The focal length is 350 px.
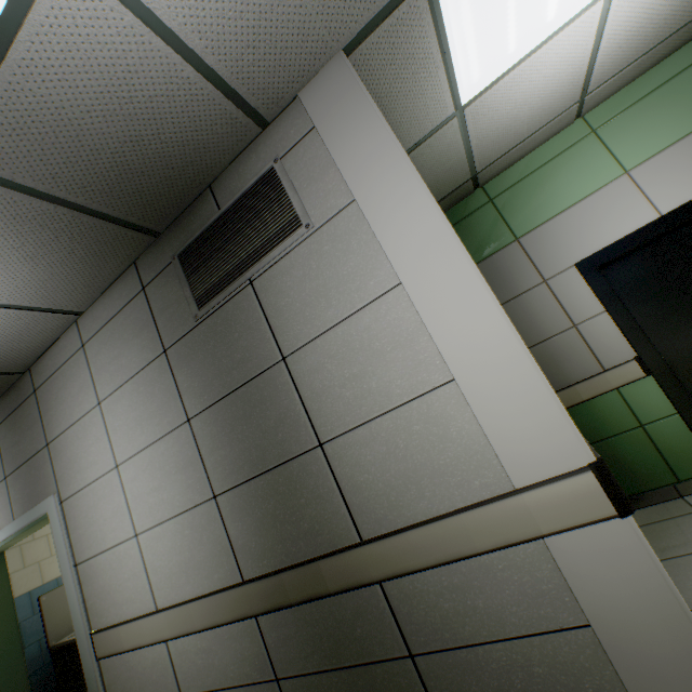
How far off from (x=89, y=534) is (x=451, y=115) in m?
4.06

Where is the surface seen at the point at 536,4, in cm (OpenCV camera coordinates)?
(108, -194, 196)

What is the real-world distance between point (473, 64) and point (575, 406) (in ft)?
9.39

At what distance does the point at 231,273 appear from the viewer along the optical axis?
2.02 m

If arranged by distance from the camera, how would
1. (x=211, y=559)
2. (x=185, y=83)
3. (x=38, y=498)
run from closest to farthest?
(x=185, y=83), (x=211, y=559), (x=38, y=498)

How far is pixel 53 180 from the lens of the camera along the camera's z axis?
1677 millimetres

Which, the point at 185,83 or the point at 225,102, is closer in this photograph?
the point at 185,83

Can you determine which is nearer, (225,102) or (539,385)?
(539,385)

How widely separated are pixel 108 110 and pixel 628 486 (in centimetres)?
443

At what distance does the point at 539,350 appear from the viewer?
3.34m

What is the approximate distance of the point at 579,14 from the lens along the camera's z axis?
2170 millimetres

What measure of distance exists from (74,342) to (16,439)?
1.24m

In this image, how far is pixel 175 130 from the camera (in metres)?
1.72

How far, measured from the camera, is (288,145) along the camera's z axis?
1871 millimetres

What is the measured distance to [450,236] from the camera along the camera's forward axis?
1459mm

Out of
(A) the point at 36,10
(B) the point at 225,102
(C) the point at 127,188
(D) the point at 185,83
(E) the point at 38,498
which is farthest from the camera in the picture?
(E) the point at 38,498

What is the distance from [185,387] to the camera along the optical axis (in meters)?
2.17

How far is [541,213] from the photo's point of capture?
337 centimetres

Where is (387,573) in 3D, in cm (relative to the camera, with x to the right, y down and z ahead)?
(18, 100, 152)

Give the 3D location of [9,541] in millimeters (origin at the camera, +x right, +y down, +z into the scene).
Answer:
(-3015, 1747, 3098)

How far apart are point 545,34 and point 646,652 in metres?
3.16

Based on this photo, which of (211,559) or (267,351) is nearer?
(267,351)

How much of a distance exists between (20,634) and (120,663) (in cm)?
198
